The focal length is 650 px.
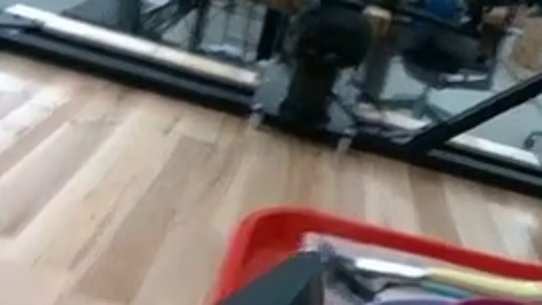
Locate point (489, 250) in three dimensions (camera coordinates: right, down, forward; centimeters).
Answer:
(22.1, 9.9, 62.7)

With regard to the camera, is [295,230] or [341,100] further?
[341,100]

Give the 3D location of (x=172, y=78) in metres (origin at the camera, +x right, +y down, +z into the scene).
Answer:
(-0.111, -0.087, 0.808)

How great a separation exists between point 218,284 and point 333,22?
0.375 m

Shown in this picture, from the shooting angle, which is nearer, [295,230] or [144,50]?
[295,230]

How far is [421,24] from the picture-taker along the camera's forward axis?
85.49 inches

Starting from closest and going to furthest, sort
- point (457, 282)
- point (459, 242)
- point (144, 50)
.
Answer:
point (457, 282) < point (459, 242) < point (144, 50)

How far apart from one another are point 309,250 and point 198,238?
89mm

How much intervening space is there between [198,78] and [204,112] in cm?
6.5

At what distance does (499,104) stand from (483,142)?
9.2 cm

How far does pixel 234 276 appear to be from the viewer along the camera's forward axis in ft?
1.536

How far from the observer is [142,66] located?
2.699 feet

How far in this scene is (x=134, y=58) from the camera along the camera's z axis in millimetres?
839

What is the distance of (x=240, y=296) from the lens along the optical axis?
8.9 cm

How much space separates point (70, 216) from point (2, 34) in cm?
35.6

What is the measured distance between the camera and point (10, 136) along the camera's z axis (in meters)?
0.618

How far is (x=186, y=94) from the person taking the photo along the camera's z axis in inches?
31.42

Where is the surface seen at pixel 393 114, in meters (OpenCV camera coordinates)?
(0.164, -0.051, 0.852)

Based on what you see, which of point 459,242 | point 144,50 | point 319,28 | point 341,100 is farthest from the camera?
point 144,50

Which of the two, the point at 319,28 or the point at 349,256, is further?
the point at 319,28

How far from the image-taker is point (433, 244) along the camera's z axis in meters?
0.563

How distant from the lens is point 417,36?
7.146ft

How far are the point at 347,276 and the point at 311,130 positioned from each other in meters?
0.296
